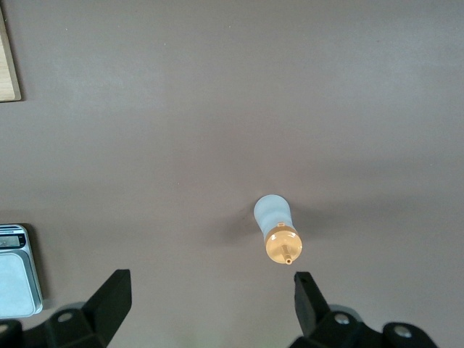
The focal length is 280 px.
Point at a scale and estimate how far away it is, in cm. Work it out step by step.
Position in the image: (19, 289)
Edge pixels: (21, 225), (21, 317)
Apparent span = 317 − 225 = 92 px
Physical span ≈ 19.7 cm
Distance = focal length × physical span / apparent span = 280 × 19.7 / 92 = 60.0 cm
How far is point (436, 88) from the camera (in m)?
0.51
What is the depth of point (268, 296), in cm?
60.7
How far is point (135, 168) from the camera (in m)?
0.55
